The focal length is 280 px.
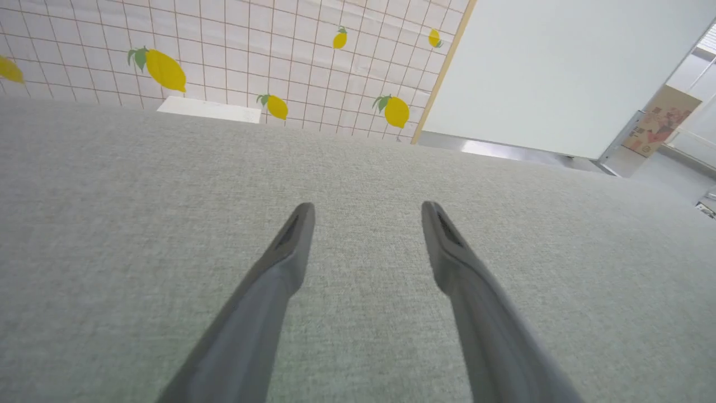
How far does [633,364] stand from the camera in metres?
0.136

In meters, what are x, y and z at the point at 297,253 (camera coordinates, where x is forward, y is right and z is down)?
(0.086, -0.019, 0.019)

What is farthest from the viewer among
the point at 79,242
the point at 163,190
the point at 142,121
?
the point at 142,121

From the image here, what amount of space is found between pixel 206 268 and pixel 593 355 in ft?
0.650

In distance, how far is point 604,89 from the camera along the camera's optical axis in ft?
3.601

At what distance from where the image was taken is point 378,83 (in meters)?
0.737

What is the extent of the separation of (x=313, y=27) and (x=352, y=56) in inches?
4.45

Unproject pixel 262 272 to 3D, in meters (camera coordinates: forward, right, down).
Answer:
(0.077, -0.027, 0.023)

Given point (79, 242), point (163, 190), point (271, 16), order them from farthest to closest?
point (271, 16) → point (163, 190) → point (79, 242)

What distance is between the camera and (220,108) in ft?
2.230

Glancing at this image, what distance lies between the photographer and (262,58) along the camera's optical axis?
645 mm

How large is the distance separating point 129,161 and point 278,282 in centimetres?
15.8

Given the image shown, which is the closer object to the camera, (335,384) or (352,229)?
(335,384)

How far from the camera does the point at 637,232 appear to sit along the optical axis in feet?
0.857

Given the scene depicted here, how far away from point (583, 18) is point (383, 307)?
125.2cm

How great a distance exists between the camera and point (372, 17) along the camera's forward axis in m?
0.633

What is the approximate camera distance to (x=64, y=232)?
0.391 feet

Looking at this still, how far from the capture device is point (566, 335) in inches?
5.56

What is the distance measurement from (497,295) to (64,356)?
0.139 meters

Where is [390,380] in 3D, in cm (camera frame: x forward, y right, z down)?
(10.5, 1.3, 7.4)

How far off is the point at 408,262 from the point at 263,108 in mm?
687

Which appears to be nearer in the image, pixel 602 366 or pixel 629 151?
pixel 602 366

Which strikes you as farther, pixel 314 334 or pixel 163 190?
pixel 163 190
